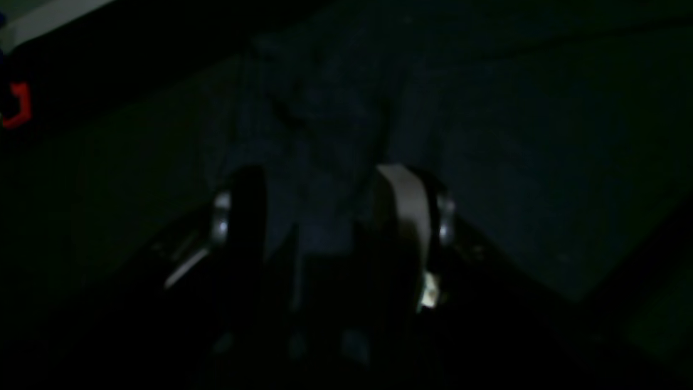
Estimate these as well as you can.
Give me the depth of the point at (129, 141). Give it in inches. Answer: About 13.1 inches.
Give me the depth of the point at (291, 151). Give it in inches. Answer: About 11.1 inches.
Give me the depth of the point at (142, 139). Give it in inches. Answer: About 13.0 inches.
